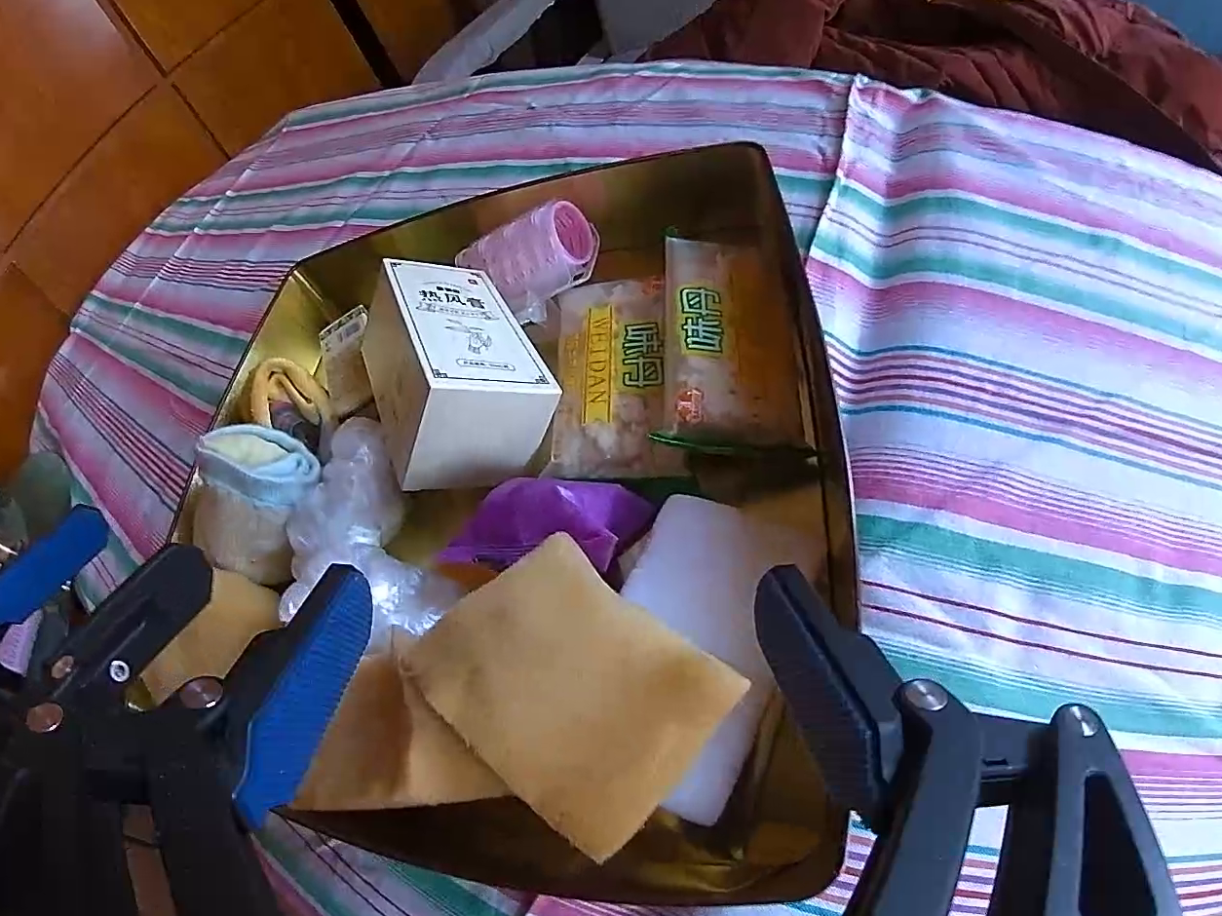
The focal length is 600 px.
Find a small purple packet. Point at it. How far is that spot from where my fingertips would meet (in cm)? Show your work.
Where the fingertips would meet: at (566, 570), depth ~ 12.9 cm
Small purple packet: at (517, 515), depth ~ 18.1 cm
Ahead = object depth - fingertip depth = 18.1 - 12.9 = 5.2 cm
Right of the fingertips ~ -1.4 cm
Down from the fingertips ~ -0.3 cm
Distance = sqrt(ahead**2 + right**2 + down**2) = sqrt(5.2**2 + (-1.4)**2 + (-0.3)**2) = 5.4 cm
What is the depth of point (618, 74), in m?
0.419
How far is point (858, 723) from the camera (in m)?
0.067
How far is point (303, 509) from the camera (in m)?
0.221
